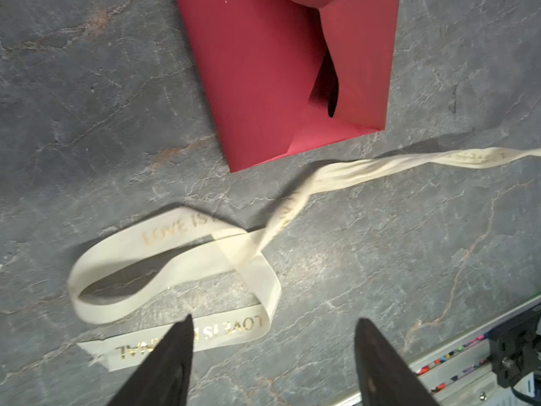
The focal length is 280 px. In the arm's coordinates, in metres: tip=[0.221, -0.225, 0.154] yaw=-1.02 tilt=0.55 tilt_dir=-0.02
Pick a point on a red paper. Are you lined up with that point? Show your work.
Red paper: at (258, 36)
Going straight down, the gripper lands at: (209, 244)
Error right in the picture ~ 0.026 m
Error up in the picture ~ 0.142 m
Picture right, in the arm's axes = (cos(yaw), sin(yaw)) = (cos(-1.02), sin(-1.02)) = (0.523, -0.852)
Picture up, in the arm's axes = (-sin(yaw), cos(yaw)) = (0.852, 0.523)
Move = error right * picture right + error up * picture up = 0.026 * (0.523, -0.852) + 0.142 * (0.852, 0.523) = (0.135, 0.052) m
Target = tip + move = (0.221, -0.225) + (0.135, 0.052) = (0.356, -0.173) m
Length of the move = sqrt(0.135**2 + 0.052**2) = 0.145 m
Lined up (within 0.02 m)? 0.145 >= 0.02, so no
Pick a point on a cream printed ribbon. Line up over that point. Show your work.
Cream printed ribbon: at (231, 252)
Going straight down, the gripper lands at: (209, 244)
Error right in the picture ~ 0.017 m
Error up in the picture ~ -0.008 m
Picture right, in the arm's axes = (cos(yaw), sin(yaw)) = (cos(-1.02), sin(-1.02)) = (0.523, -0.852)
Picture up, in the arm's axes = (-sin(yaw), cos(yaw)) = (0.852, 0.523)
Move = error right * picture right + error up * picture up = 0.017 * (0.523, -0.852) + (-0.008) * (0.852, 0.523) = (0.002, -0.019) m
Target = tip + move = (0.221, -0.225) + (0.002, -0.019) = (0.223, -0.244) m
Length of the move = sqrt(0.002**2 + (-0.019)**2) = 0.019 m
Already lined up (within 0.02 m)? 0.019 < 0.02, so yes
